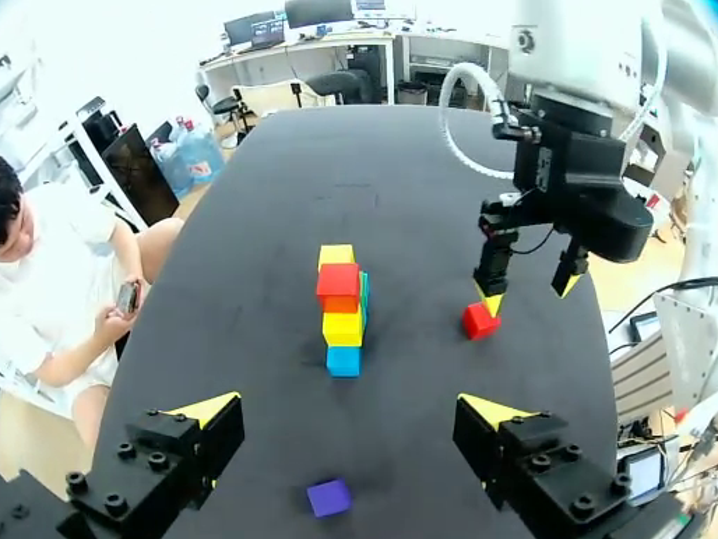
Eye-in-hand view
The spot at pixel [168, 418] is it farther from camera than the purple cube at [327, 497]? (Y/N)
N.
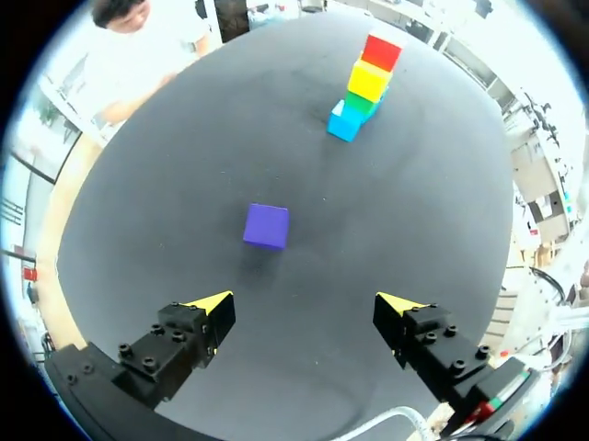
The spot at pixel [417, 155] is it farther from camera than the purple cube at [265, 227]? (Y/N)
Y.
